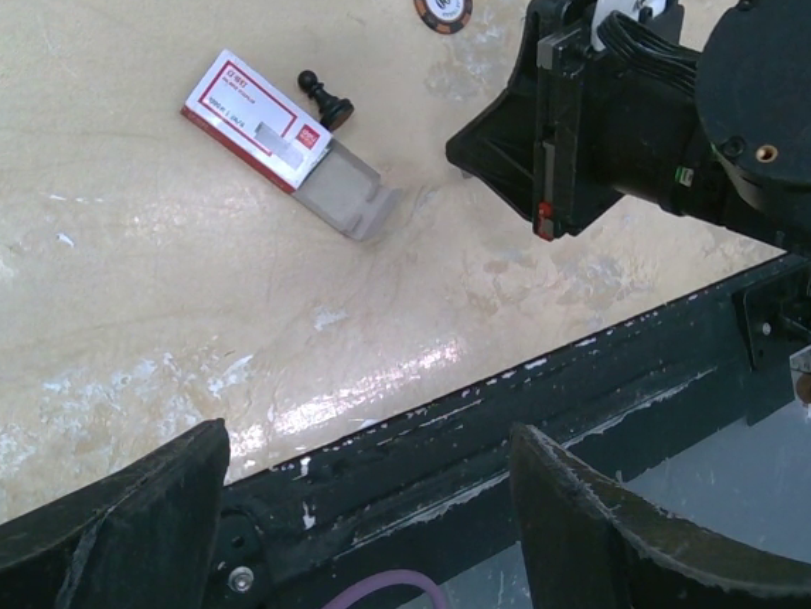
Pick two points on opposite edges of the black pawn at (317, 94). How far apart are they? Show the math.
Real size ≈ 3.5 cm
Edges: (298, 75), (344, 121)
Size in the image = √((344 - 298)² + (121 - 75)²) = 65 px
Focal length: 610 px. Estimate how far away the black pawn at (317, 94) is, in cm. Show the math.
Depth = focal length · real size / size in the image = 610 · 3.5 / 65 = 32.8 cm
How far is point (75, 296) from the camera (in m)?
0.288
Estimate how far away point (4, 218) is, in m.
0.274
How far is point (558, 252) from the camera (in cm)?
41.4
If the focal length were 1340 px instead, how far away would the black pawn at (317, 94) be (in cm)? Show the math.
Depth = focal length · real size / size in the image = 1340 · 3.5 / 65 = 72.2 cm
